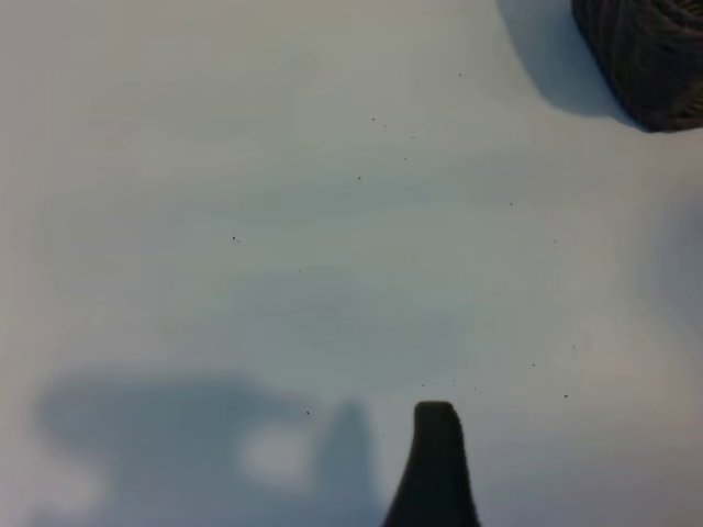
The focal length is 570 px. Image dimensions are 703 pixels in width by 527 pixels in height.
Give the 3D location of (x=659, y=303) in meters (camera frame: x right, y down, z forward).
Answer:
(0.142, 0.026, 0.270)

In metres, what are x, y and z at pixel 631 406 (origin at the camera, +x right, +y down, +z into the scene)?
(0.120, 0.069, 0.251)

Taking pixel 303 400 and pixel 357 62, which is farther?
pixel 357 62

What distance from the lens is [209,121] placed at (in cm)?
31.3

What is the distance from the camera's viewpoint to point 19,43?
0.336 m

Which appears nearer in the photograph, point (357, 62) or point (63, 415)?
point (63, 415)

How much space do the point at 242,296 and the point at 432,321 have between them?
3.56 inches

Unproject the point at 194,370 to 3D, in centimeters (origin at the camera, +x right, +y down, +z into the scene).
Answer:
(-7.3, 5.5, 25.6)

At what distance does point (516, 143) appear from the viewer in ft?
1.006

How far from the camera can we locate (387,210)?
289 mm

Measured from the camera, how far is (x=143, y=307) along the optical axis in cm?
26.7

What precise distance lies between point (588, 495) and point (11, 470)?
23.9 cm

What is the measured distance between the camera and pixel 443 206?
0.290m

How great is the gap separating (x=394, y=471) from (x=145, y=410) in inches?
4.36

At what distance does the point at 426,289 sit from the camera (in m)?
0.272

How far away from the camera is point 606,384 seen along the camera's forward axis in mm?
254

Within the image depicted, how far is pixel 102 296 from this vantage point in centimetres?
26.9

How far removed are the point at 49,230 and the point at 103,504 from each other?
133 mm

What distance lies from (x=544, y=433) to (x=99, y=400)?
0.635 ft

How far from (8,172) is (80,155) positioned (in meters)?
0.037
